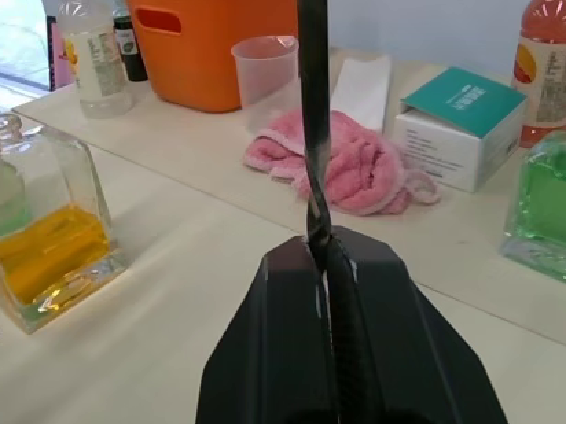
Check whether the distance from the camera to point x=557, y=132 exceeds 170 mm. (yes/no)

Yes

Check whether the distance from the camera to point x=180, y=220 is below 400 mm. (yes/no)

No

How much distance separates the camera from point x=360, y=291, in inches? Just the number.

2.9

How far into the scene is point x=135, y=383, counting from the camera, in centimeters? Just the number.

33.6

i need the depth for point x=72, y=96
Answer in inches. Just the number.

29.2

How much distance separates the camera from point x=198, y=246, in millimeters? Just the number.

445

